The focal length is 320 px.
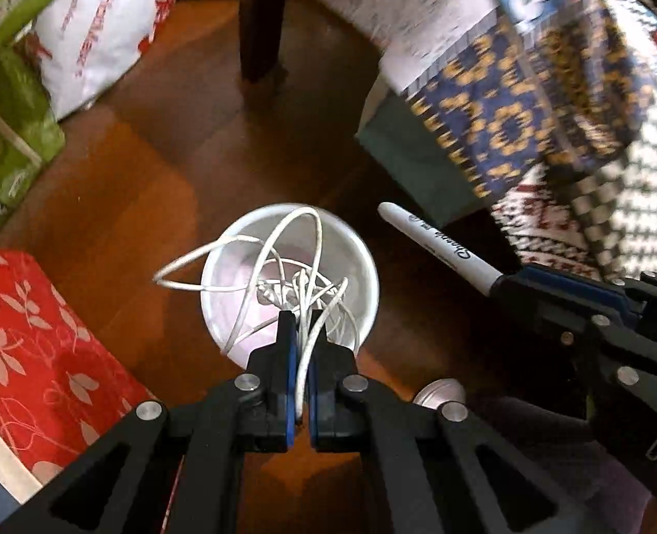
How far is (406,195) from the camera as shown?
1.869 feet

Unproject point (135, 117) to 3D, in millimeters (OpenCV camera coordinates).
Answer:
(-363, -279, 471)

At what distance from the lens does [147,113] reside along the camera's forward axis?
0.477 metres

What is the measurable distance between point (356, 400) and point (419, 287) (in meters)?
0.509

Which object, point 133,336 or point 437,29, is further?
point 133,336

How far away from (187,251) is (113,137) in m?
0.277

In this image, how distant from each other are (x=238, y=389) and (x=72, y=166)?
0.623m

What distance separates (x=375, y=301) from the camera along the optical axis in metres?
0.342

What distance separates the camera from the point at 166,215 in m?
0.478

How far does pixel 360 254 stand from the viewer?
34.1 centimetres

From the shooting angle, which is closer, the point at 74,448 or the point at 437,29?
the point at 437,29

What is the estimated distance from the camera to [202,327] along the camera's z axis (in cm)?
48.0

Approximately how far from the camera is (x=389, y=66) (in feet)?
0.570

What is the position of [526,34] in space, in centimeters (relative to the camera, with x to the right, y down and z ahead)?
(14.7, -15.8, 14.6)

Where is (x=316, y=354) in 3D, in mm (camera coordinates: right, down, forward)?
(-4, 29, 101)

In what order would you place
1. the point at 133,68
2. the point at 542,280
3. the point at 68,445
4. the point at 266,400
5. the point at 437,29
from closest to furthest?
the point at 266,400
the point at 542,280
the point at 437,29
the point at 68,445
the point at 133,68

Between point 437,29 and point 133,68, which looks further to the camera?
point 133,68

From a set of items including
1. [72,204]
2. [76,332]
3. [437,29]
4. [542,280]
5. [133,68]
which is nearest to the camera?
[542,280]

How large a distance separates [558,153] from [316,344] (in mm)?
249

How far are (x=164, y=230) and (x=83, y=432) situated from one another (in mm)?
348

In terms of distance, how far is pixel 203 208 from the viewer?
0.493 m

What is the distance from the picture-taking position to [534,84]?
175 mm

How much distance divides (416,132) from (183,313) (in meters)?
0.459
